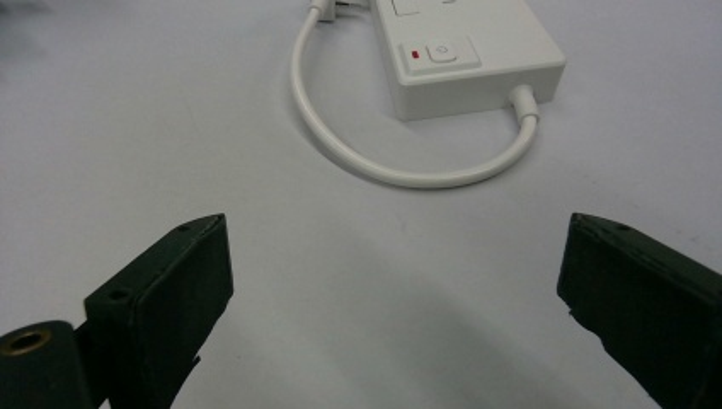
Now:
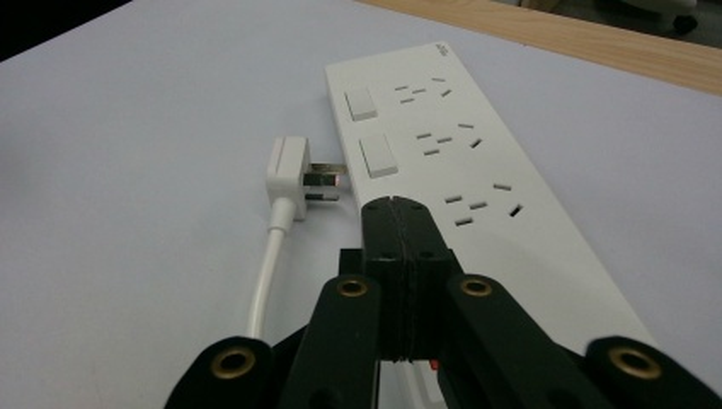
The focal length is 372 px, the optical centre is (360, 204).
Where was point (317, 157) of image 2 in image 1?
out of view
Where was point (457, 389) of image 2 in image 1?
on the gripper
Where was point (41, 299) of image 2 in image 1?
[137, 60]
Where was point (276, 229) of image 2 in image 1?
[315, 8]
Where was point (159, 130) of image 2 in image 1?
out of view
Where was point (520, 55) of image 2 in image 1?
out of view
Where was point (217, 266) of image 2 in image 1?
[266, 45]
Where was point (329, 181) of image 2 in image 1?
out of view
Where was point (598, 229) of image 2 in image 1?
[554, 32]
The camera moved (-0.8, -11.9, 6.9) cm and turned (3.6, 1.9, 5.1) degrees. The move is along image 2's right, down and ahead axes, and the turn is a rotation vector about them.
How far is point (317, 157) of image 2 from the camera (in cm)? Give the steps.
In image 1: out of view, so can't triangulate
Depth by eye ≈ 23.2 cm
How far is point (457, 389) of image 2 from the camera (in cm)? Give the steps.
In image 1: it moves with the camera, so can't triangulate
Depth by eye ≈ 6.9 cm
